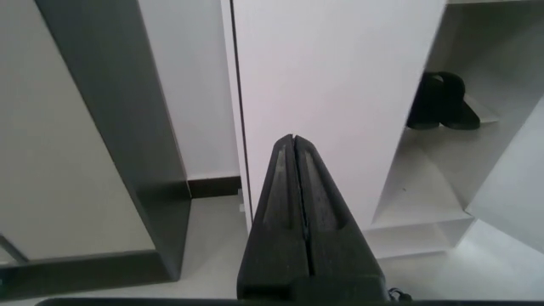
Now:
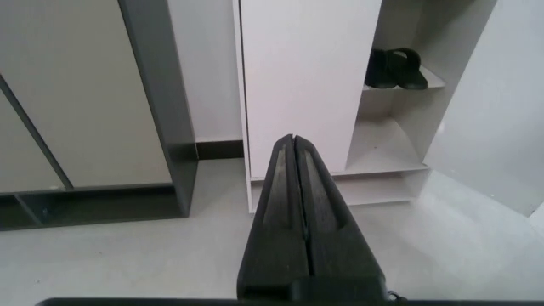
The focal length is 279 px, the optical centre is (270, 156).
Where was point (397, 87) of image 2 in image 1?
[440, 126]
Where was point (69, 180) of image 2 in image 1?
[21, 253]
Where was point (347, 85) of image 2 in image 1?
[381, 132]
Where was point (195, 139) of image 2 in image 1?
[187, 177]
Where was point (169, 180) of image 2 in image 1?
[152, 247]
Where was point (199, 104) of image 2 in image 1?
[189, 138]
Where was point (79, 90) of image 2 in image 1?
[16, 154]
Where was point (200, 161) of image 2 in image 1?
[193, 200]
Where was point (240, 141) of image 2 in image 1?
[239, 177]
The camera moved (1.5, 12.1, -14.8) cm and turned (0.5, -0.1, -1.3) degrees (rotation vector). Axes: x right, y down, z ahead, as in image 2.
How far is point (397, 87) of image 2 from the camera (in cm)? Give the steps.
In image 1: (440, 126)
Lens distortion: small
With the camera's turn undone = (440, 126) rotated by (-0.5, 0.1, 1.3) degrees = (441, 132)
Shift in y = 132 - 87 = 45 px
Pixels from centre = 132 - 156 = -24 px
Depth = (focal length × move down - pixels from centre × move ahead) / shift = (279 × 12.1 - (-24) × (-14.8)) / 45 = (3375.9 - 355.2) / 45 = 3020.7 / 45 = 67.1 cm
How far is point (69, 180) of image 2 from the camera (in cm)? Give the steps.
In image 1: (21, 253)
Lens distortion: small
With the camera's turn undone = (21, 253) rotated by (-0.5, 0.1, 1.3) degrees = (19, 250)
Shift in y = 250 - 180 = 70 px
Pixels from centre = 250 - 156 = 94 px
Depth = (focal length × move down - pixels from centre × move ahead) / shift = (279 × 12.1 - 94 × (-14.8)) / 70 = (3375.9 - (-1391.2)) / 70 = 4767.1 / 70 = 68.1 cm
